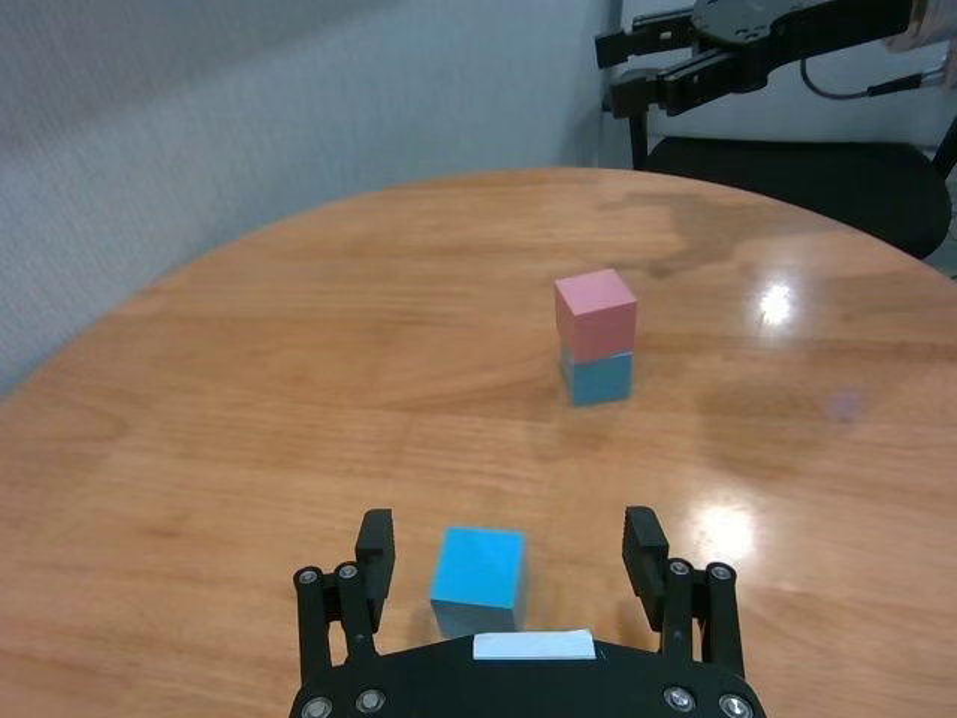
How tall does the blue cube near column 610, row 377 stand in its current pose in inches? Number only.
1.1
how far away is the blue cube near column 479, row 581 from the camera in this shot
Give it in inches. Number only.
8.1
